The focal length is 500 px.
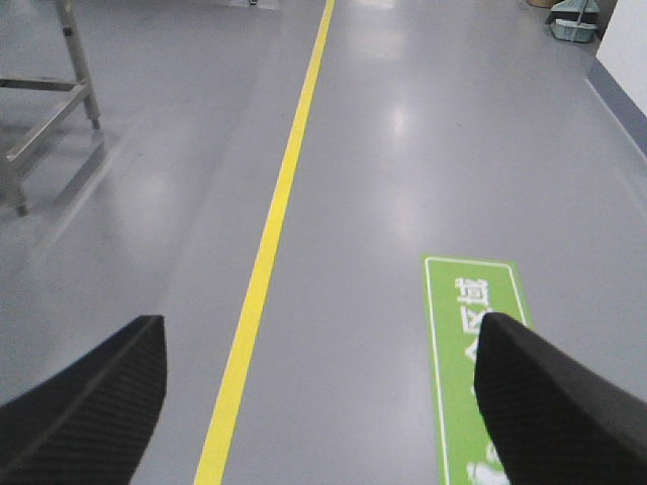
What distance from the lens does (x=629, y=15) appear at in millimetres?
2381

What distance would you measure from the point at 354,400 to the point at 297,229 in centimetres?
63.4

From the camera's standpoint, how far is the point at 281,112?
225.9 centimetres

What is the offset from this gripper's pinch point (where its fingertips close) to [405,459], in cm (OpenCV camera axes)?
(18.1, 48.6, 98.9)

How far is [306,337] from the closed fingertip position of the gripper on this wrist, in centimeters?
124.6

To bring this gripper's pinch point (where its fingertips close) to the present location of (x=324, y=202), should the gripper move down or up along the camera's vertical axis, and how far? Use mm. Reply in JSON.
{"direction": "up", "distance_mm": 112}

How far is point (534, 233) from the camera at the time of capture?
1723 millimetres

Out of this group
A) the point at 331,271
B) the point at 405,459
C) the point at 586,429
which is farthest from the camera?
the point at 331,271

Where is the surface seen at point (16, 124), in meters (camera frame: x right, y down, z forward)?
(-1.266, -0.417, 2.085)

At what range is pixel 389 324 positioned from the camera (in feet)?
4.553

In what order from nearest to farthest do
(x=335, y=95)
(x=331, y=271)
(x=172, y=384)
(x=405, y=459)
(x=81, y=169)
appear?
(x=405, y=459) < (x=172, y=384) < (x=331, y=271) < (x=81, y=169) < (x=335, y=95)

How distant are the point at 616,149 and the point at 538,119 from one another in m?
0.352

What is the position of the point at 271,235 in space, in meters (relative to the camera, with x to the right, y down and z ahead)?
(-0.169, 0.034, 1.631)

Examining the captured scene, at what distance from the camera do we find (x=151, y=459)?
3.539 feet

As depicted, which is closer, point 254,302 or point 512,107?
point 254,302

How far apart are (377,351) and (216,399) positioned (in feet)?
1.388

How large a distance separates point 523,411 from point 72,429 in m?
0.080

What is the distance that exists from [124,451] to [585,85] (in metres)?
3.065

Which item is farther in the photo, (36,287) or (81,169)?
(81,169)

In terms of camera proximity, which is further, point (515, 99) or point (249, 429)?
point (515, 99)

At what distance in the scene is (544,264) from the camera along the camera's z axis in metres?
1.613

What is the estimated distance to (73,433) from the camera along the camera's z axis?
7.8 cm

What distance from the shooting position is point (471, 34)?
3.189 m

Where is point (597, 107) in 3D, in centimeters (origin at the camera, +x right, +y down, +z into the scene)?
(135.6, -58.4, 249.5)

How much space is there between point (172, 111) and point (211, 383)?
1388 mm

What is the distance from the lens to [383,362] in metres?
1.293

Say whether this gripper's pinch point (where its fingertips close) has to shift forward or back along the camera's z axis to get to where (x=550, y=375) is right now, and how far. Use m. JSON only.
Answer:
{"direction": "back", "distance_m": 0.032}
